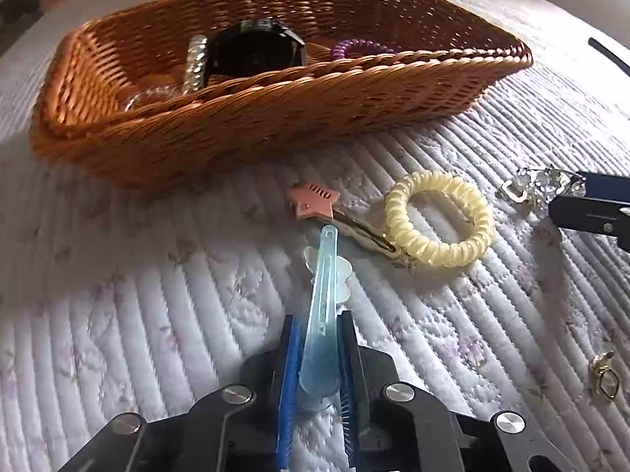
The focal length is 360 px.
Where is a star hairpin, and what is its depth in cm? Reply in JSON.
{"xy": [315, 199], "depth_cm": 15.5}
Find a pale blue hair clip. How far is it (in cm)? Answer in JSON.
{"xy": [324, 301], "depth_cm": 12.9}
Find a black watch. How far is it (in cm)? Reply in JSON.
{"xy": [257, 48], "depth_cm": 17.2}
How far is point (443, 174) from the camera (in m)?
0.171
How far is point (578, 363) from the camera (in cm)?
12.0
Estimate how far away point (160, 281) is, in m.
0.136
